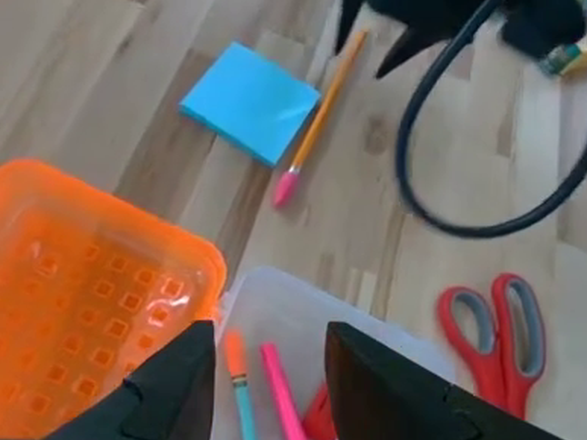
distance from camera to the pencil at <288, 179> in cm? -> 32.9
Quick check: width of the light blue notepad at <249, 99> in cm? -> 7.7
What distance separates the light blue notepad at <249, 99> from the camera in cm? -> 34.9
